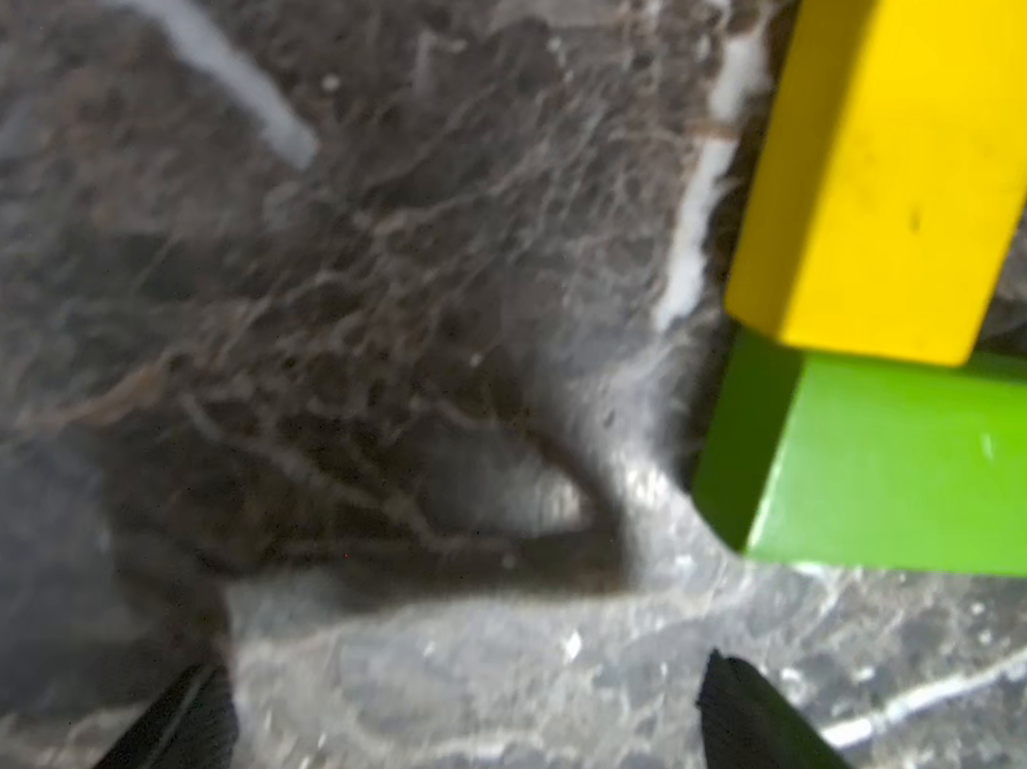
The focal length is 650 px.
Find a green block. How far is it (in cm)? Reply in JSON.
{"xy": [863, 464], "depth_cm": 8.8}
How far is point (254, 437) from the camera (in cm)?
8.9
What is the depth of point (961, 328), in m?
0.086
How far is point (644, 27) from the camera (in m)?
0.083
